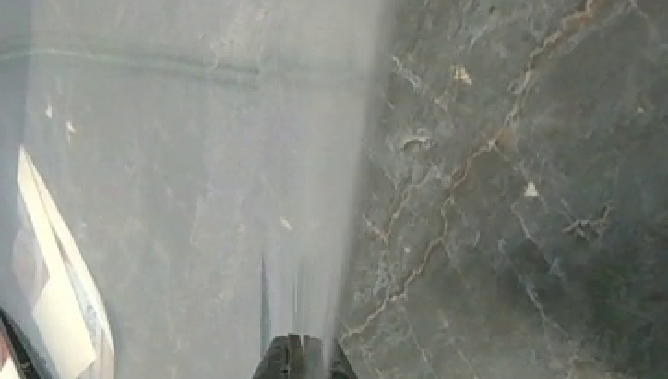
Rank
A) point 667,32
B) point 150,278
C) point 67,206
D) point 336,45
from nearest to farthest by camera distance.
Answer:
point 667,32
point 336,45
point 150,278
point 67,206

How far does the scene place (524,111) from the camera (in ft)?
0.441

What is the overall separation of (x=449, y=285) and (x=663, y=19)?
65 mm

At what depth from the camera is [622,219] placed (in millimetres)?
123

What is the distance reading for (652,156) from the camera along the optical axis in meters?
0.117

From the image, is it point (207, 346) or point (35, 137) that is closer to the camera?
point (207, 346)

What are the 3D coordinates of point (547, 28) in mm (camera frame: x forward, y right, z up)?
(128, 33, 25)

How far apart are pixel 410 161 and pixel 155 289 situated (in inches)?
6.08

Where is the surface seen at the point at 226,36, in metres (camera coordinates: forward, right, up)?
(0.209, -0.028, 0.039)

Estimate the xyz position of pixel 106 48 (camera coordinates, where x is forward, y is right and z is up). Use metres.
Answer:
(0.278, -0.078, 0.048)

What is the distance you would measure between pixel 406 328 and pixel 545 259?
0.044 metres

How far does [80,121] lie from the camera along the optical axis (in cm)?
31.4

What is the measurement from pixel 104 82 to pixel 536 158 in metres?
0.191

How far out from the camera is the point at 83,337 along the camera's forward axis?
369 millimetres

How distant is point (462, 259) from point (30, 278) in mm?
335

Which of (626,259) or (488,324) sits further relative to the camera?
(488,324)

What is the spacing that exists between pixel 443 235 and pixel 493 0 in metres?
0.045

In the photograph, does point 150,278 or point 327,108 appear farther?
point 150,278

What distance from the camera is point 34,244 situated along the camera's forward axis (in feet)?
1.338

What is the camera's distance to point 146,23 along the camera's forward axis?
245mm

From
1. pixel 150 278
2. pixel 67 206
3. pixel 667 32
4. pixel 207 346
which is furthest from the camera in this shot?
pixel 67 206

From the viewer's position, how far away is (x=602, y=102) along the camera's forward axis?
0.122 metres

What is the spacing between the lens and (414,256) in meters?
0.164
